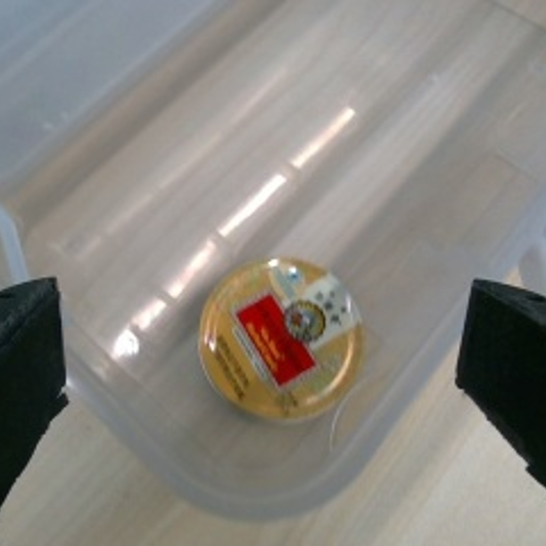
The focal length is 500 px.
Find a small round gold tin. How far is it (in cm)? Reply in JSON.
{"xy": [278, 337], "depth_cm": 20.9}
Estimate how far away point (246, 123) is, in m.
0.278
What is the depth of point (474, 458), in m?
0.213
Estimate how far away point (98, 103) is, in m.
0.287
